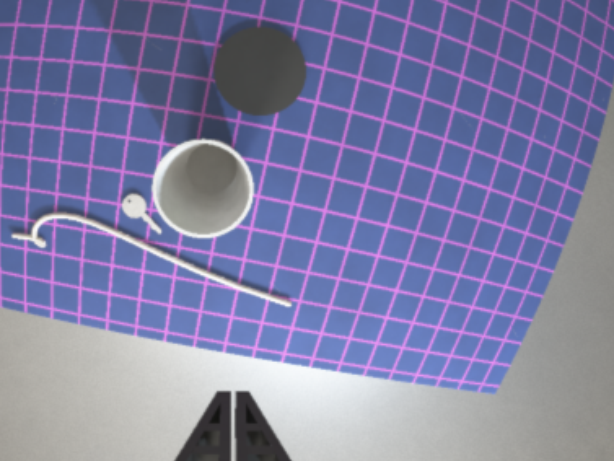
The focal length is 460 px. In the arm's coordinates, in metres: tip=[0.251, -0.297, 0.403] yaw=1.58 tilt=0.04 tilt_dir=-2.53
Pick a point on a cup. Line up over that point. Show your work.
Cup: at (202, 188)
Going straight down, the gripper lands at: (242, 179)
Error right in the picture ≈ -0.043 m
Error up in the picture ≈ -0.021 m
Picture right, in the arm's axes = (cos(yaw), sin(yaw)) = (cos(1.58), sin(1.58)) = (-0.009, 1.000)
Picture up, in the arm's axes = (-sin(yaw), cos(yaw)) = (-1.000, -0.009)
Move = error right × picture right + error up × picture up = -0.043 × (-0.009, 1.000) + (-0.021) × (-1.000, -0.009) = (0.021, -0.043) m
New position = tip + move = (0.251, -0.297) + (0.021, -0.043) = (0.272, -0.340) m
Length of the move = √(0.021² + (-0.043)²) = 0.048 m
Lined up before moving (within 0.02 m)? 0.048 ≥ 0.02, so no
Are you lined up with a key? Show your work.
Key: at (139, 209)
Going straight down, the gripper lands at: (242, 179)
Error right in the picture ≈ -0.114 m
Error up in the picture ≈ -0.045 m
Picture right, in the arm's axes = (cos(yaw), sin(yaw)) = (cos(1.58), sin(1.58)) = (-0.009, 1.000)
Picture up, in the arm's axes = (-sin(yaw), cos(yaw)) = (-1.000, -0.009)
Move = error right × picture right + error up × picture up = -0.114 × (-0.009, 1.000) + (-0.045) × (-1.000, -0.009) = (0.046, -0.114) m
New position = tip + move = (0.251, -0.297) + (0.046, -0.114) = (0.297, -0.411) m
Length of the move = √(0.046² + (-0.114)²) = 0.123 m
Lined up (within 0.02 m)? 0.123 ≥ 0.02, so no
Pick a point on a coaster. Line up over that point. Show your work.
Coaster: at (259, 70)
Going straight down, the gripper lands at: (242, 179)
Error right in the picture ≈ 0.016 m
Error up in the picture ≈ 0.106 m
Picture right, in the arm's axes = (cos(yaw), sin(yaw)) = (cos(1.58), sin(1.58)) = (-0.009, 1.000)
Picture up, in the arm's axes = (-sin(yaw), cos(yaw)) = (-1.000, -0.009)
Move = error right × picture right + error up × picture up = 0.016 × (-0.009, 1.000) + 0.106 × (-1.000, -0.009) = (-0.106, 0.015) m
New position = tip + move = (0.251, -0.297) + (-0.106, 0.015) = (0.145, -0.282) m
Length of the move = √((-0.106)² + 0.015²) = 0.107 m
Lined up before moving (within 0.02 m)? 0.107 ≥ 0.02, so no
